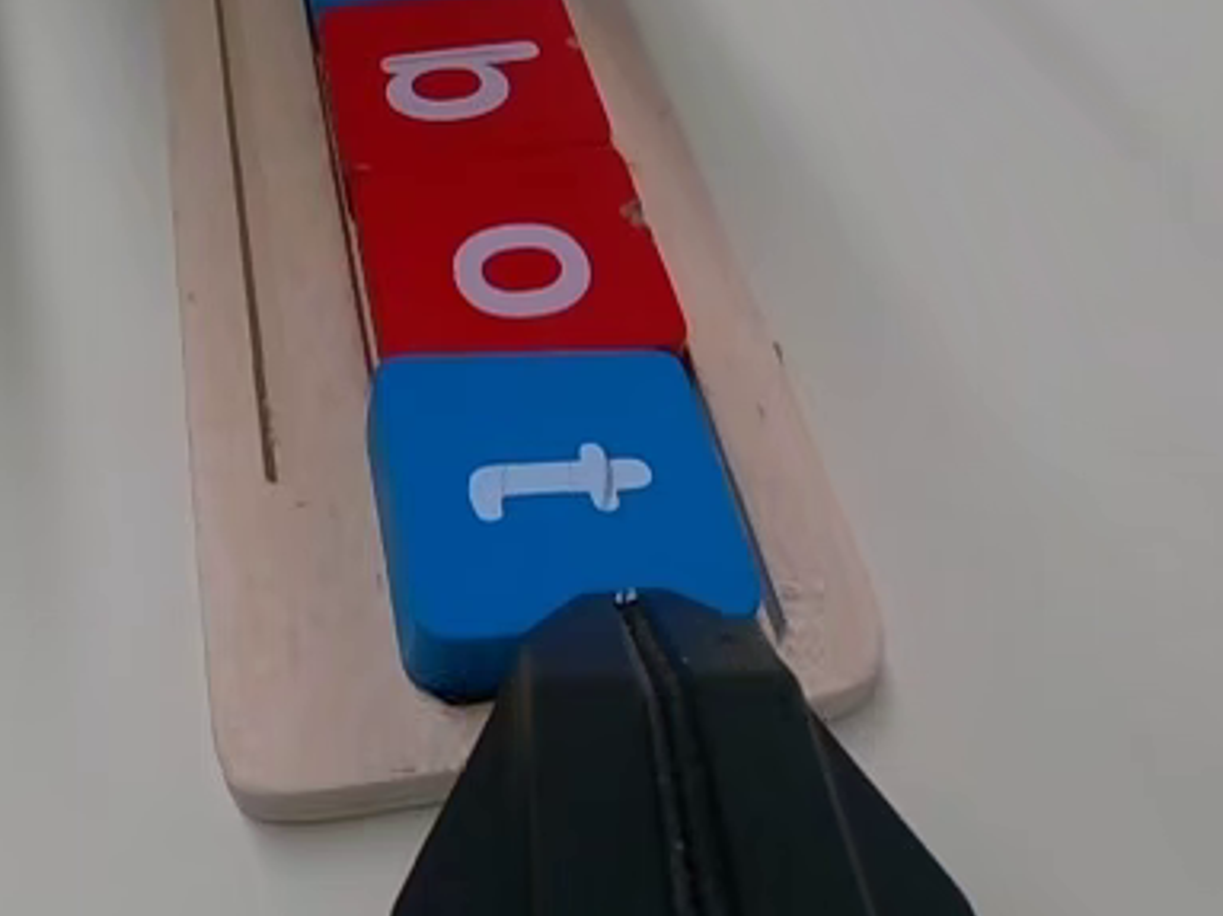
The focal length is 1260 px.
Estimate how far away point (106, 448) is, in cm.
14.2
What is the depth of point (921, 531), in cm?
13.6
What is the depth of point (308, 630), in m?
0.120
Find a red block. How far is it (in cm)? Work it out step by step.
Position in the image: (528, 253)
Opposite edges: (363, 256), (657, 249)
Apparent size = sqrt((657 - 363)^2 + (256 - 249)^2) = 294 px
True size: about 3.2 cm
Depth = focal length * true size / apparent size = 1260 * 3.2 / 294 = 13.7 cm
